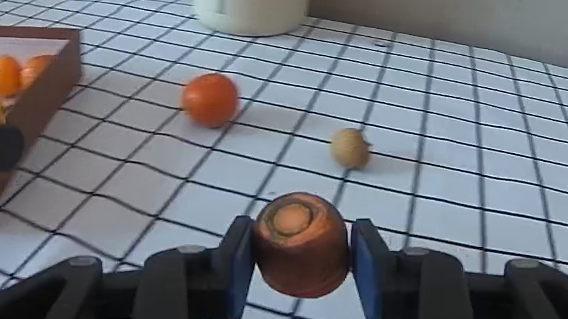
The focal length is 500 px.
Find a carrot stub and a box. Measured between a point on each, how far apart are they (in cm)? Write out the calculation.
Carrot stub: at (301, 246), depth: about 13.0 cm
Box: at (48, 85), depth: about 34.9 cm
Offset in the image plane: about 20.4 cm
Depth offset = 34.9 - 13.0 = 21.9 cm
Straight-line distance = sqrt(offset in the image plane^2 + depth offset^2) = sqrt(20.4^2 + 21.9^2) = 29.9 cm
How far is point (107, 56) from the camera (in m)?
0.479
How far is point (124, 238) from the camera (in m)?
0.265
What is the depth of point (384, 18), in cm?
63.1
